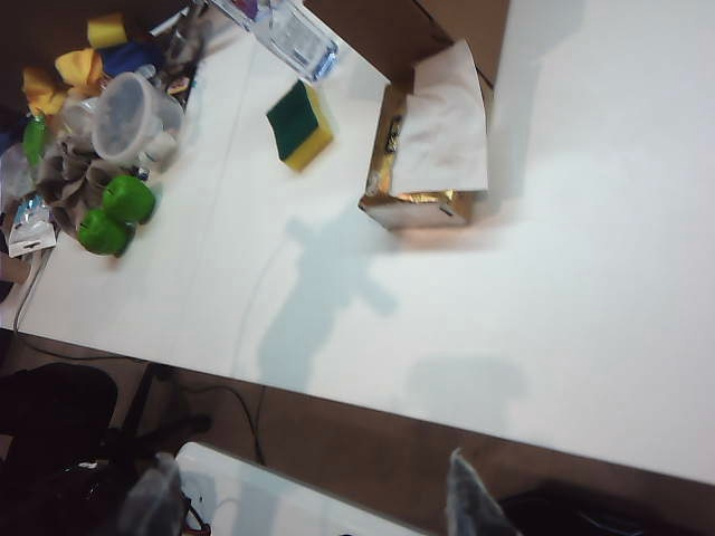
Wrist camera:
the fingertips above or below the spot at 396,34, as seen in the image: below
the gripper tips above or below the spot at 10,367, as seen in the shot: below
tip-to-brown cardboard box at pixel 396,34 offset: 0.028m right, 0.022m up, 0.426m forward
